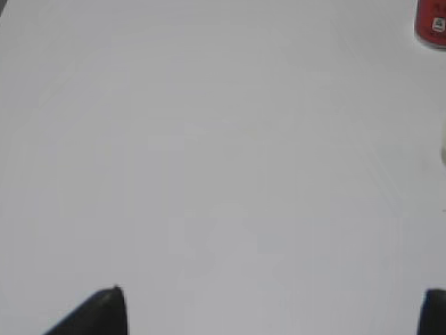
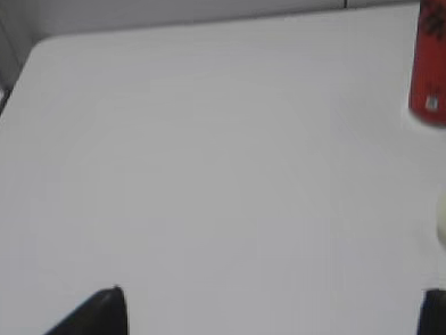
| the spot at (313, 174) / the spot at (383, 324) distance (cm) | 15.8 |
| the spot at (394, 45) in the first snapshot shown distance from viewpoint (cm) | 48.8 |
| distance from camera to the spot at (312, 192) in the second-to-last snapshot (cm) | 39.6 |
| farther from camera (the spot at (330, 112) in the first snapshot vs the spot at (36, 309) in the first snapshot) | spot at (330, 112) in the first snapshot |
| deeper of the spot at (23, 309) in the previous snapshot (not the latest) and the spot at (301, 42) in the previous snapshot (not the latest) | spot at (301, 42) in the previous snapshot (not the latest) |
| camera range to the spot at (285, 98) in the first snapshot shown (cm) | 46.2 |
